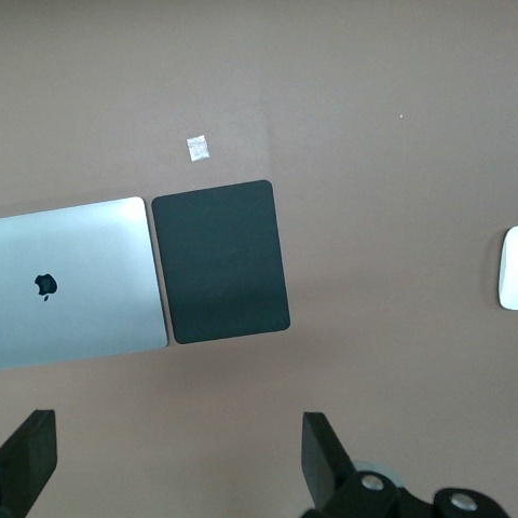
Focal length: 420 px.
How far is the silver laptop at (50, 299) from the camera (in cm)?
58.6
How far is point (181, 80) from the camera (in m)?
0.54
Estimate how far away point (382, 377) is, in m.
0.58
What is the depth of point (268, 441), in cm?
60.5
